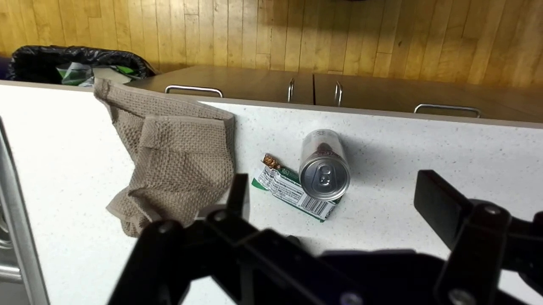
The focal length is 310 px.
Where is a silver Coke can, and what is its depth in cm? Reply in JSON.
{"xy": [325, 174], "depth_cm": 34.2}
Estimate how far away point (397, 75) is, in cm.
121.6
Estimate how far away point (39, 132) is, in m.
0.479
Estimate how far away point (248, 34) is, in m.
1.280
